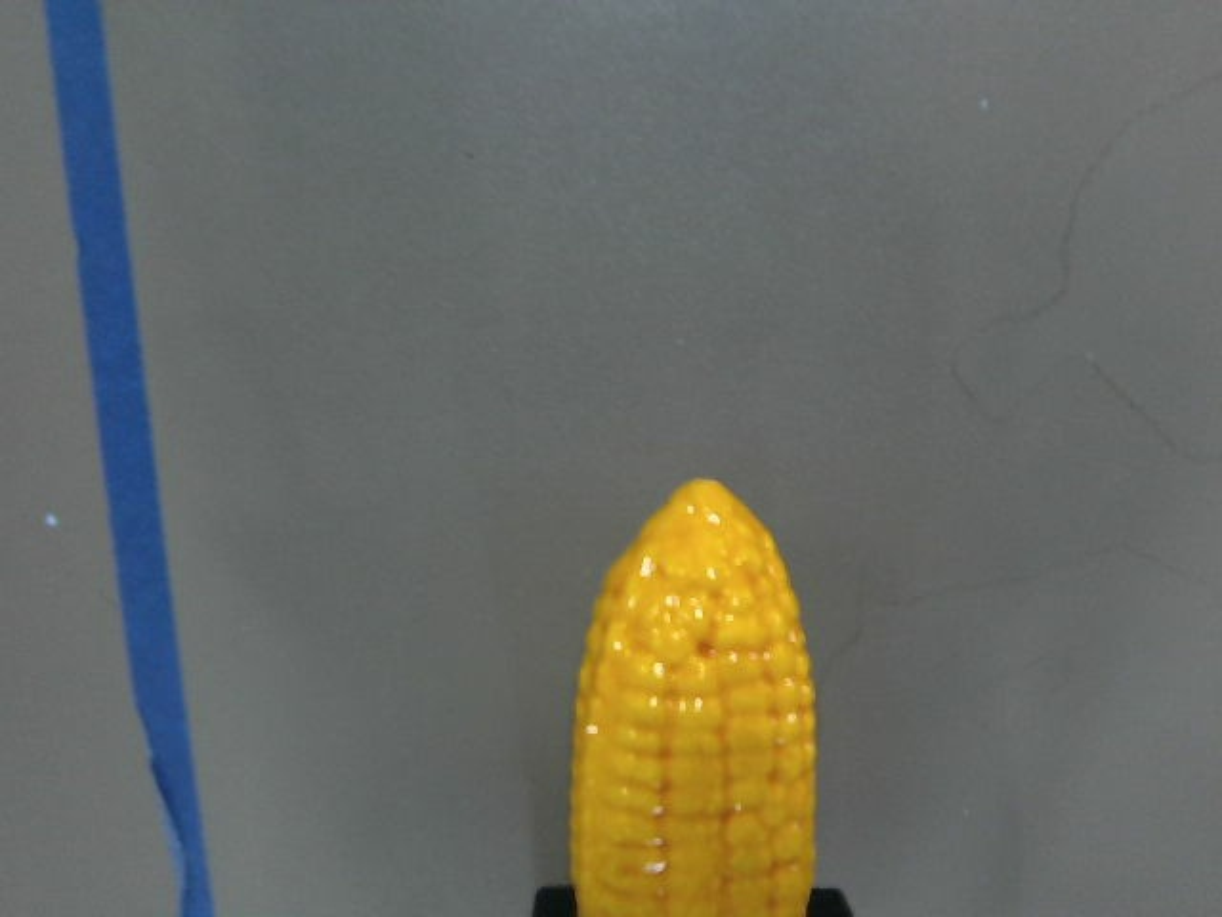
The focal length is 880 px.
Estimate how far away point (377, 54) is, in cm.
15.5
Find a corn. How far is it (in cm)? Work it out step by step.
Pixel: (694, 730)
Endpoints: (579, 698), (814, 698)
Apparent size = 814 - 579 = 235 px
Real size ~ 3.7 cm
Depth = focal length * real size / apparent size = 880 * 3.7 / 235 = 13.9 cm
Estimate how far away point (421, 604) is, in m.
0.171
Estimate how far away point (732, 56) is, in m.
0.155
